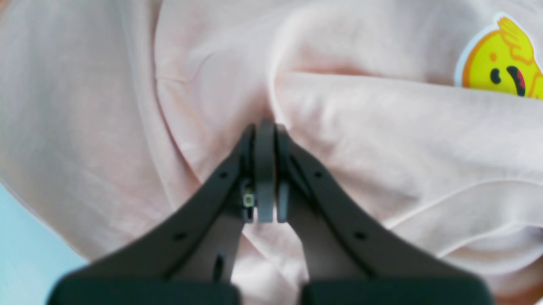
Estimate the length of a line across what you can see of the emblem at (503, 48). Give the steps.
Physical span ≈ 4.8 cm
Endpoints: (497, 91), (509, 18)
Span in the image = sqrt((509 - 497)^2 + (91 - 18)^2) = 74 px
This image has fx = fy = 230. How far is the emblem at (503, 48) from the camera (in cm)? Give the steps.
Depth = focal length * physical span / span in the image = 230 * 4.8 / 74 = 14.9 cm
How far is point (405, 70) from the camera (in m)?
0.163
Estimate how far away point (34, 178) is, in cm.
13.9
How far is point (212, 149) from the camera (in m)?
0.147
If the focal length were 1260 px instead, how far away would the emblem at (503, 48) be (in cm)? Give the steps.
Depth = focal length * physical span / span in the image = 1260 * 4.8 / 74 = 81.7 cm
